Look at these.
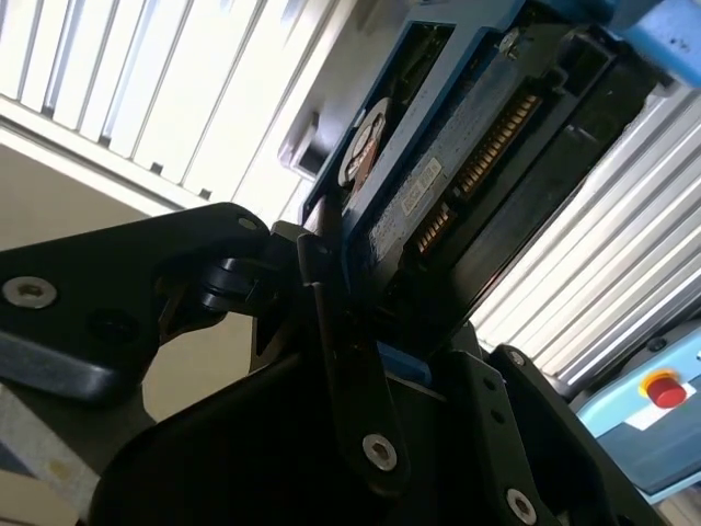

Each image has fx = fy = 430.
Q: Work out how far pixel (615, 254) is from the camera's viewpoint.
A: roughly 38.7 centimetres
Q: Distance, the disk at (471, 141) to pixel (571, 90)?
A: roughly 2.2 centimetres
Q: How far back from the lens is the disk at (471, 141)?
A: roughly 9.6 centimetres
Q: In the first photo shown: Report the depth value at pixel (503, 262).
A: roughly 9.3 centimetres
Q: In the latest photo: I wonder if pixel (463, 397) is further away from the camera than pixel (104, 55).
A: no
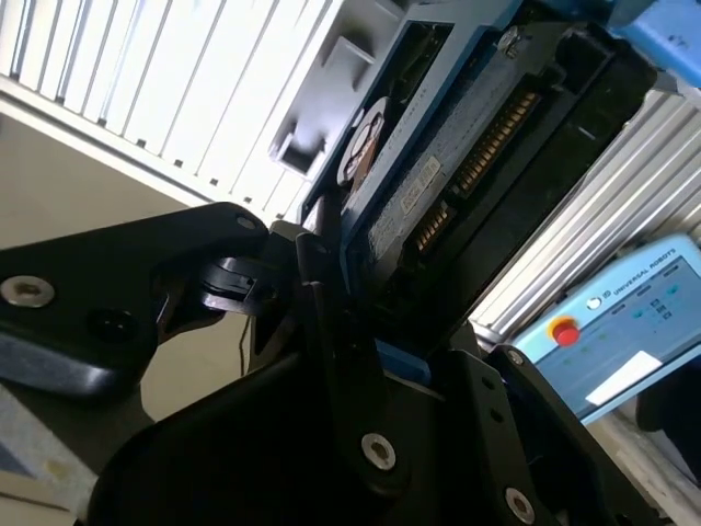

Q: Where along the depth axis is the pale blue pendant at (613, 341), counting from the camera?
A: roughly 56.3 centimetres
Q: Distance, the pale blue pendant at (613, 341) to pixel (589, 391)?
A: roughly 9.3 centimetres
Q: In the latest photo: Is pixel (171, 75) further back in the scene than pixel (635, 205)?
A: no
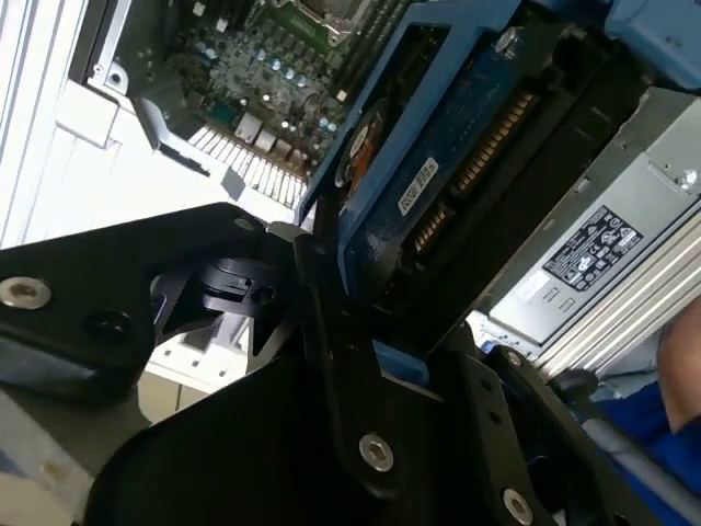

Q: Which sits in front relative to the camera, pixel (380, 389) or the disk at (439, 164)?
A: pixel (380, 389)
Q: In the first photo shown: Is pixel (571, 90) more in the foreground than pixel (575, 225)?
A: yes
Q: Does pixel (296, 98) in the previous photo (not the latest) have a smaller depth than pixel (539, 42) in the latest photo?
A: no
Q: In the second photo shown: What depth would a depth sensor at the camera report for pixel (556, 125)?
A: roughly 8.5 centimetres
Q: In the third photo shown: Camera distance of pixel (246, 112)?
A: roughly 38.7 centimetres
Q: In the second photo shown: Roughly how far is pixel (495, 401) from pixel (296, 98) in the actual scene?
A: roughly 39.1 centimetres
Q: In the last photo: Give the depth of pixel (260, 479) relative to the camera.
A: roughly 6.0 centimetres
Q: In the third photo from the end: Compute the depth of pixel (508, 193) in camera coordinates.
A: roughly 9.0 centimetres
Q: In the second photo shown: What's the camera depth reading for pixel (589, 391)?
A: roughly 61.0 centimetres
